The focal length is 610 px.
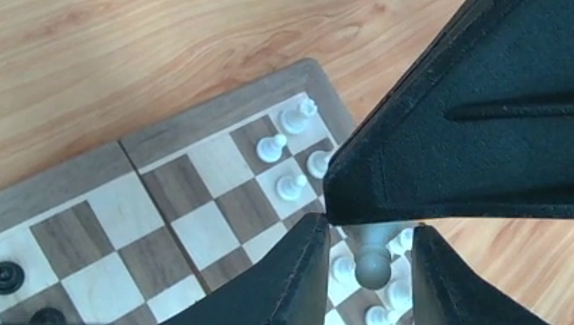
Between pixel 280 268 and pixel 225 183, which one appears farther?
pixel 225 183

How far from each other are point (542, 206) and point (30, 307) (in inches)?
10.26

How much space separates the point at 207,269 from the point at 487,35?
252mm

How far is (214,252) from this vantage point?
1.139ft

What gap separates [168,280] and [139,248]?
0.02m

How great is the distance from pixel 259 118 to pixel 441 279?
0.956ft

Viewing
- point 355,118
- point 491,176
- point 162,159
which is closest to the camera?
point 491,176

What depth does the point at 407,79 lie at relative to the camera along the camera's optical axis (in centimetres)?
13.4

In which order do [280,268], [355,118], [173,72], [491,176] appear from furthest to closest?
[355,118] → [173,72] → [491,176] → [280,268]

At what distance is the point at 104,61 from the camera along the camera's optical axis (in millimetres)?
386

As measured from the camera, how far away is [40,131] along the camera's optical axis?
1.183 ft

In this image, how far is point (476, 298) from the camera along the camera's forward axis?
0.09m

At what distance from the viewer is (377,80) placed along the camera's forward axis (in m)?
0.46

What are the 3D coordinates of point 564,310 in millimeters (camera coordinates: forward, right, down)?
(462, 223, 119)

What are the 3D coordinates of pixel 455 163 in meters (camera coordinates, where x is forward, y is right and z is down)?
(0.132, 0.038, 0.000)

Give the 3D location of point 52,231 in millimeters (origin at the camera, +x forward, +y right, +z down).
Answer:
(321, -115, 34)

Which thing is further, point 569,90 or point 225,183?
point 225,183

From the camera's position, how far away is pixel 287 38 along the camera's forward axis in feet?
1.44

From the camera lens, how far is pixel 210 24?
419 mm

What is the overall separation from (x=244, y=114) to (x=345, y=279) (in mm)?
118

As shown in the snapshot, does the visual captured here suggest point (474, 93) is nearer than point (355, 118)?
Yes

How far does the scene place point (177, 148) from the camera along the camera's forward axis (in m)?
0.36

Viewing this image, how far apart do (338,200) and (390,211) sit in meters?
0.01
